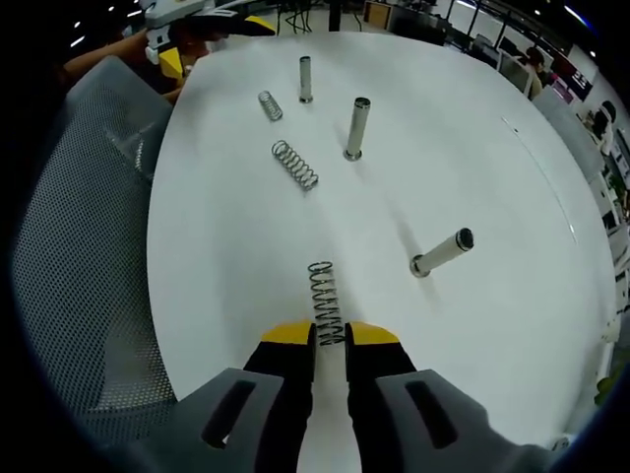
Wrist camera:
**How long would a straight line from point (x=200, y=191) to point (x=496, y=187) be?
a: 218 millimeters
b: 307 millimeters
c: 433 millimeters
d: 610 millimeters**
b

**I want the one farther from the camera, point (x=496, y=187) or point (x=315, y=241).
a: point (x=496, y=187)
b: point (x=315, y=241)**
a

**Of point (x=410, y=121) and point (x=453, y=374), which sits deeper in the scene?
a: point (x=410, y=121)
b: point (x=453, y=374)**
a

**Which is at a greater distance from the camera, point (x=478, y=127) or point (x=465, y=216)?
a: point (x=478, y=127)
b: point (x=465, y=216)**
a

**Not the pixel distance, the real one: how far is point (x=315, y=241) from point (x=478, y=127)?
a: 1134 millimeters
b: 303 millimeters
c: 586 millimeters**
b

